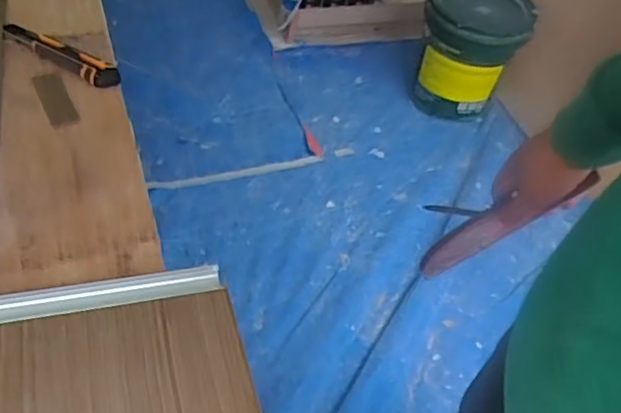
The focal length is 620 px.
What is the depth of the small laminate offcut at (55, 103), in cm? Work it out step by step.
Edge pixels: (43, 73), (67, 125)
Actual span ≈ 8.3 cm
Apparent span = √((67 − 43)² + (125 − 73)²) = 57 px
Depth = focal length × actual span / apparent span = 620 × 8.3 / 57 = 90.3 cm
